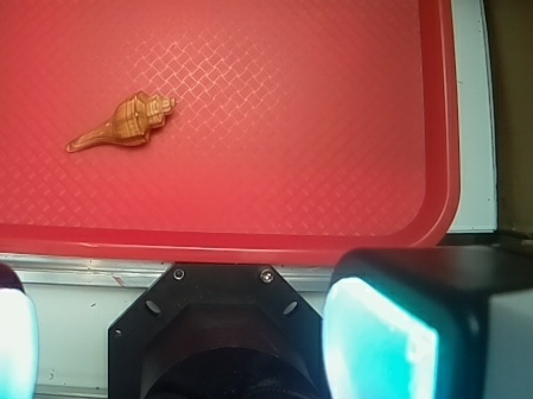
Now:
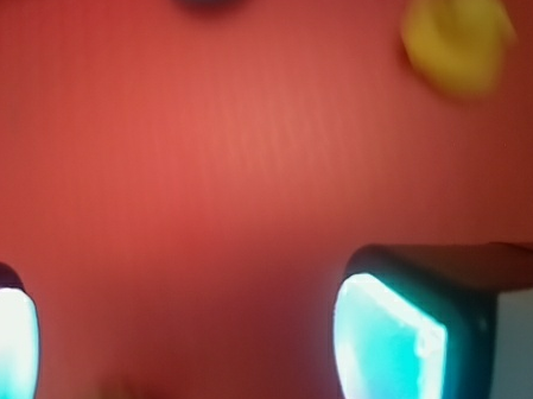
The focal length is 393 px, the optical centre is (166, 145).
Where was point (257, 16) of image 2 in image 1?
out of view
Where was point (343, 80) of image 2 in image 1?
out of view
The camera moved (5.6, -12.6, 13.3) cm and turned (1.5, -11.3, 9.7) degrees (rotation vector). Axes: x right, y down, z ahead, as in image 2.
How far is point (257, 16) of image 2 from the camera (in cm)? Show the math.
In image 1: out of view, so can't triangulate
Estimated depth ≈ 16.4 cm
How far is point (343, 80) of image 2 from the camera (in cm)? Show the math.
In image 1: out of view, so can't triangulate
Estimated depth ≈ 15.4 cm
